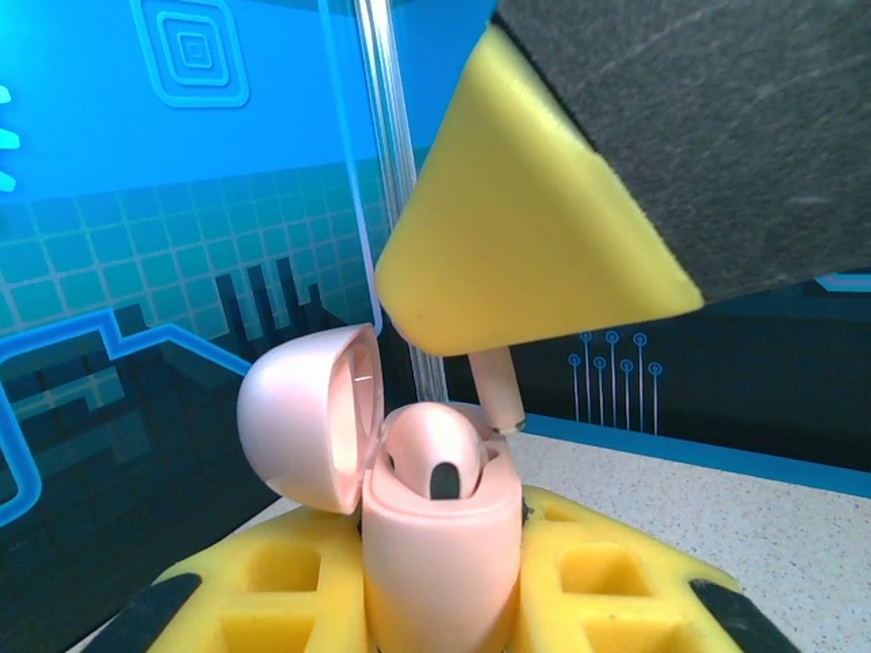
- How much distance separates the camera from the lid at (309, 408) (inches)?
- 2.3 in
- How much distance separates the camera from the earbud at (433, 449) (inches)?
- 2.4 in
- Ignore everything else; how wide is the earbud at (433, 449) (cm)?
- 1.2 cm
